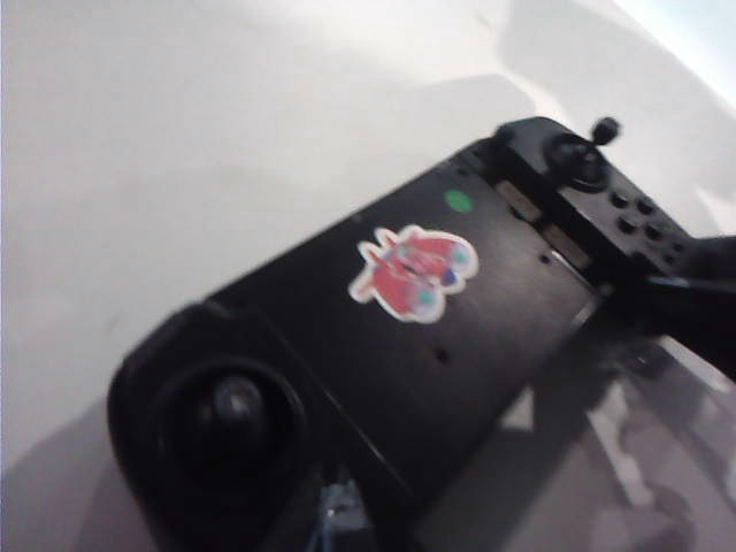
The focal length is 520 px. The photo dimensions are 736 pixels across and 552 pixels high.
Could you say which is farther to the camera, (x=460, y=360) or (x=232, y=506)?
(x=460, y=360)

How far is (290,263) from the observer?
157mm

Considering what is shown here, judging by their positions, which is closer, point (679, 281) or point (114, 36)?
point (679, 281)

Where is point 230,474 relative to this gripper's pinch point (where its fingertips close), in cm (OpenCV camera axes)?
(-2.3, 0.5, 1.9)

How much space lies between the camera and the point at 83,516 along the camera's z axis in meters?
0.132

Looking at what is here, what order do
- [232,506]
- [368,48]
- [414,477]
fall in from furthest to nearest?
[368,48] > [414,477] > [232,506]

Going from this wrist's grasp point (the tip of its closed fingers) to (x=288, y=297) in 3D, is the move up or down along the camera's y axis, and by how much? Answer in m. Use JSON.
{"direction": "up", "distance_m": 0.032}

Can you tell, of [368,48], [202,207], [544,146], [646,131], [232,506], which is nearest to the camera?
[232,506]

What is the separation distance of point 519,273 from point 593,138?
6.5 centimetres

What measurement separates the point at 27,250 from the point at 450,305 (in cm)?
13.2

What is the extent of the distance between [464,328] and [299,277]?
0.179 feet

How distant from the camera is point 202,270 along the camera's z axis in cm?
17.7

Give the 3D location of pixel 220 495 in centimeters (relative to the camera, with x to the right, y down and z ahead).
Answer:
(-3.3, 4.6, 11.1)

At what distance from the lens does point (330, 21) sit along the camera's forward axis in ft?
0.890

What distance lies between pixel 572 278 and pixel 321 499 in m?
0.136

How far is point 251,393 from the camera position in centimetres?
12.2

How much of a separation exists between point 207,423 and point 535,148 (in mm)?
163

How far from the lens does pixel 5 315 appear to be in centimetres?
14.9

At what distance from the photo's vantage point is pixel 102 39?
8.36 inches

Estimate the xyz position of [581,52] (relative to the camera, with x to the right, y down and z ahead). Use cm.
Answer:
(13.5, -15.0, 34.8)

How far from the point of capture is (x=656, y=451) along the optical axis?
0.206 meters

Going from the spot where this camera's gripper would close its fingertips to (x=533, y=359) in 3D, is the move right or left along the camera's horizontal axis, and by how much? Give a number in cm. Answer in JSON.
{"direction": "right", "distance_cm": 5.9}

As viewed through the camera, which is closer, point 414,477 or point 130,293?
point 414,477

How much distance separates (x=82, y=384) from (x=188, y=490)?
0.193ft

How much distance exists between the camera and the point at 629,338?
222 millimetres

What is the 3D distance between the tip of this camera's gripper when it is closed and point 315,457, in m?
0.031

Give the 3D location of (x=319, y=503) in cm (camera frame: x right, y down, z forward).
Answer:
(-1.0, 3.8, 8.9)
